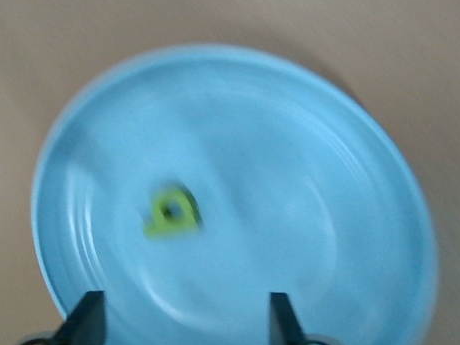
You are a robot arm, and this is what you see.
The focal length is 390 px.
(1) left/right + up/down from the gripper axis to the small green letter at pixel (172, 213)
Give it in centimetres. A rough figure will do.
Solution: 1 cm to the left; 4 cm up
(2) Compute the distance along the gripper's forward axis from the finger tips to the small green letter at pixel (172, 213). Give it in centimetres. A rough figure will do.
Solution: 5 cm
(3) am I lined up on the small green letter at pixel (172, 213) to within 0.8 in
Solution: No
